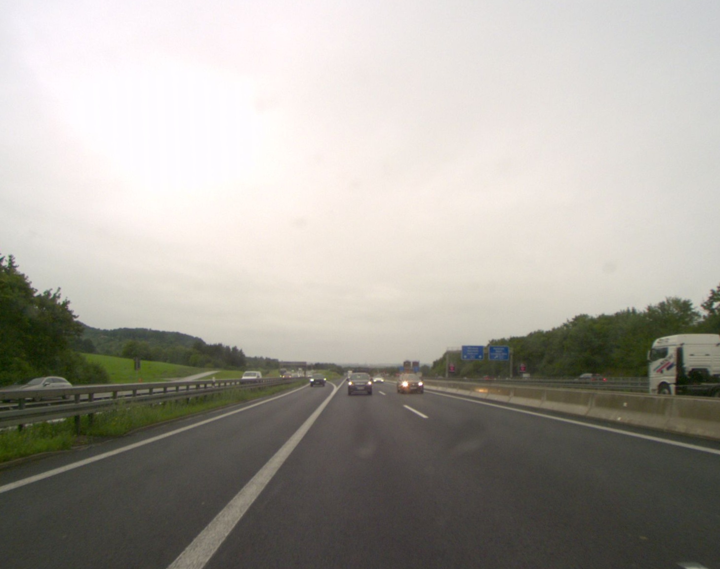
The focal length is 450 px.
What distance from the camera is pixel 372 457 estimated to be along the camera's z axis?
840 centimetres

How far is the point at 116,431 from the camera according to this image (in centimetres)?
1156

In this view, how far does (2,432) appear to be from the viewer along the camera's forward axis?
8395 mm

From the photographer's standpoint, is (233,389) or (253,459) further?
(233,389)

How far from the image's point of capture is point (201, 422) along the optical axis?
15619 millimetres

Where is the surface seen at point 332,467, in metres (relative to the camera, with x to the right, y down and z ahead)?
(-0.49, 3.22, 7.44)

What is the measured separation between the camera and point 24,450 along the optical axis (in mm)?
8454

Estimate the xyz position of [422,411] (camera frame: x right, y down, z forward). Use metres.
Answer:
(2.57, 5.27, 17.99)

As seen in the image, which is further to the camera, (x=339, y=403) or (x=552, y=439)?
(x=339, y=403)

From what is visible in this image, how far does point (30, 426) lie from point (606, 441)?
12.9 m

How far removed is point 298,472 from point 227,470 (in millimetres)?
1306

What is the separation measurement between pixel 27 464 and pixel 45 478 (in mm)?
1568

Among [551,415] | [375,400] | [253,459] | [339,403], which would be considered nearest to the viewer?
[253,459]

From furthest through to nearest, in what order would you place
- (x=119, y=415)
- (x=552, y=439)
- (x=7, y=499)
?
(x=119, y=415) → (x=552, y=439) → (x=7, y=499)

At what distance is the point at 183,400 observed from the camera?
67.4 feet

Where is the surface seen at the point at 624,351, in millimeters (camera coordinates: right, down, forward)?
(43199, 11317, 74020)

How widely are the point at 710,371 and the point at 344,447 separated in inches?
794

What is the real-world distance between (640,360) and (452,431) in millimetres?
70330

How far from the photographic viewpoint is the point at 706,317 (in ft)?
206

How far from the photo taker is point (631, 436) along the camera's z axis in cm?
1050

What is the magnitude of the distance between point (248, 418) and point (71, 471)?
900 centimetres

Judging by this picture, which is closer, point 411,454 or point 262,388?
point 411,454

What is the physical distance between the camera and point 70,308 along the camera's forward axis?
37802 mm
